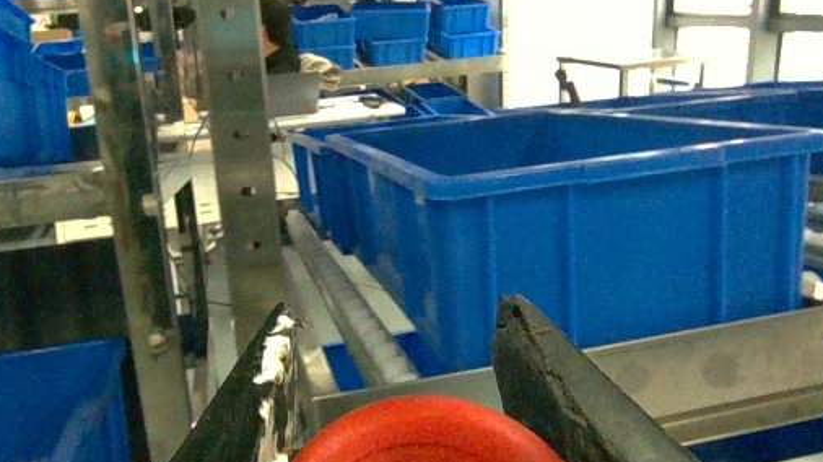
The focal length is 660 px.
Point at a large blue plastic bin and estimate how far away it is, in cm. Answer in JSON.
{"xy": [640, 226], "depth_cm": 52.8}
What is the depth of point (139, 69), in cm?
51.9
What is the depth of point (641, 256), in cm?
52.9
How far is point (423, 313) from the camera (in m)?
0.572
